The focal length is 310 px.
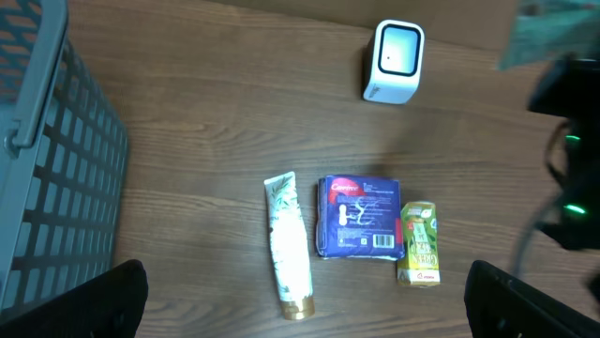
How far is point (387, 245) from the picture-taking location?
0.455 metres

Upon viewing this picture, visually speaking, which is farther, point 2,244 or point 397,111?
point 397,111

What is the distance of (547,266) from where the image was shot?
55.2 centimetres

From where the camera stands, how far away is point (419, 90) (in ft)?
1.982

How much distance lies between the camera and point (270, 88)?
0.554 m

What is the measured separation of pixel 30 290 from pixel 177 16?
0.495 m

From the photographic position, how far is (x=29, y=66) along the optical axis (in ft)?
0.747

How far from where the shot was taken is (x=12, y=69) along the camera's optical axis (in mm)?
376

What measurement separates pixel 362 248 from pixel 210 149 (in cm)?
29.1

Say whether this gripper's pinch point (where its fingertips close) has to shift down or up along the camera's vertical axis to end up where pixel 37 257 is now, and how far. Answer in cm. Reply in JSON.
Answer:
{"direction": "down", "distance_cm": 4.0}

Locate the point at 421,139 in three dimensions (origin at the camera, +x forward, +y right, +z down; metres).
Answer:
(0.578, 0.227, -0.058)

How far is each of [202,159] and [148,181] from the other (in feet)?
0.296

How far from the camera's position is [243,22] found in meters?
0.578

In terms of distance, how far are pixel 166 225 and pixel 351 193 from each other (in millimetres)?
289

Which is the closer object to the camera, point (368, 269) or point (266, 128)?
point (368, 269)

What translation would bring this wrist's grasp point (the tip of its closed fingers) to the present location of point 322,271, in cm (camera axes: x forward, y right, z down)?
(39.4, 3.3, 13.0)

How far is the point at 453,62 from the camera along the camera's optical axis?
63.4 centimetres

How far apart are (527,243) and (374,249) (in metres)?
0.327

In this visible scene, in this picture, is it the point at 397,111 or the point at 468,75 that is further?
the point at 468,75

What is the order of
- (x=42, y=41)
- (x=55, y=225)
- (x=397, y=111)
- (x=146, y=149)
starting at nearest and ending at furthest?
(x=42, y=41) → (x=55, y=225) → (x=146, y=149) → (x=397, y=111)

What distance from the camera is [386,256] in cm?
46.3

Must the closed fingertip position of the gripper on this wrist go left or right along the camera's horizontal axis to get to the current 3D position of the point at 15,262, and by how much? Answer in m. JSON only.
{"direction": "left", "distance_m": 0.213}

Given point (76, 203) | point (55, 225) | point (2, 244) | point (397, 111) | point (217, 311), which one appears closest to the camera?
point (2, 244)

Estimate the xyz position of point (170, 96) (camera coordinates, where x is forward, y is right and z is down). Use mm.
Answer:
(520, -226, -126)

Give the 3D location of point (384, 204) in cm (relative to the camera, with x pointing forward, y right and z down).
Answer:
(47.2, 12.8, 5.3)

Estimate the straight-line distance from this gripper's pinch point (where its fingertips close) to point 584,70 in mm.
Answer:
264

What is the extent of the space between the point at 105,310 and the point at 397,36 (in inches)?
22.06
